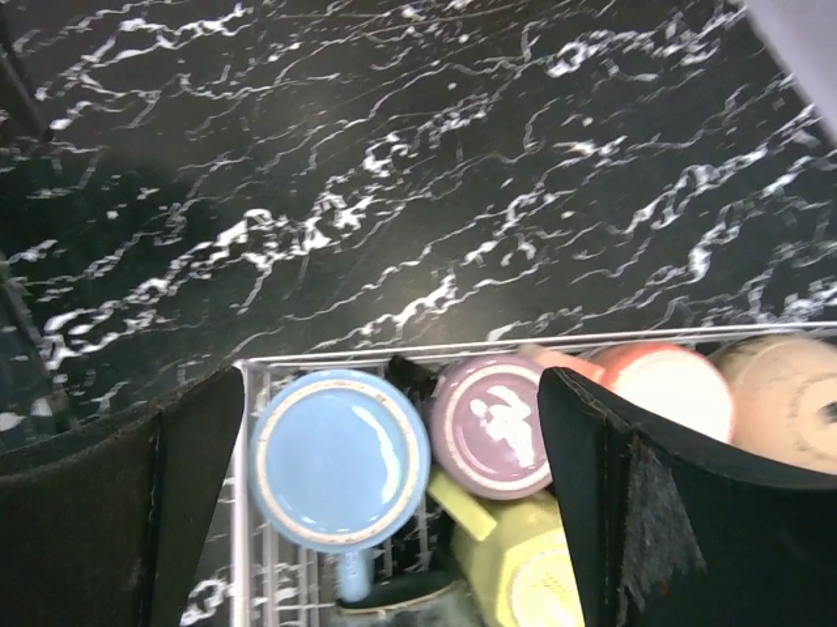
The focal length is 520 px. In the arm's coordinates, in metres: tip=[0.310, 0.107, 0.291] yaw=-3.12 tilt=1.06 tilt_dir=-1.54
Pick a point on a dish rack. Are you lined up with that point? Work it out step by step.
Dish rack: at (283, 581)
Spot straight below the gripper: (397, 393)
Offset right in the image ≈ -0.089 m
Offset up in the image ≈ -0.142 m
Image right, in the arm's axes = (cos(yaw), sin(yaw)) = (cos(-3.12), sin(-3.12)) = (-1.000, -0.022)
Image up, in the arm's axes = (-sin(yaw), cos(yaw)) = (0.022, -1.000)
Move = offset right × image right + offset up × image up = -0.089 × (-1.000, -0.022) + (-0.142) × (0.022, -1.000) = (0.086, 0.144) m
Goal = tip + move = (0.310, 0.107) + (0.086, 0.144) = (0.396, 0.251) m
Length of the move = √(0.086² + 0.144²) = 0.168 m
Lined up (within 0.02 m)? 0.168 ≥ 0.02, so no
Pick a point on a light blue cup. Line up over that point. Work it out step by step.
Light blue cup: at (338, 444)
Spot straight below the gripper: (397, 393)
Offset right in the image ≈ -0.033 m
Offset up in the image ≈ -0.028 m
Image right, in the arm's axes = (cos(yaw), sin(yaw)) = (cos(-3.12), sin(-3.12)) = (-1.000, -0.022)
Image up, in the arm's axes = (-sin(yaw), cos(yaw)) = (0.022, -1.000)
Move = offset right × image right + offset up × image up = -0.033 × (-1.000, -0.022) + (-0.028) × (0.022, -1.000) = (0.032, 0.029) m
Goal = tip + move = (0.310, 0.107) + (0.032, 0.029) = (0.342, 0.136) m
Length of the move = √(0.032² + 0.029²) = 0.043 m
Lined up to begin with (within 0.02 m)? 0.043 ≥ 0.02, so no
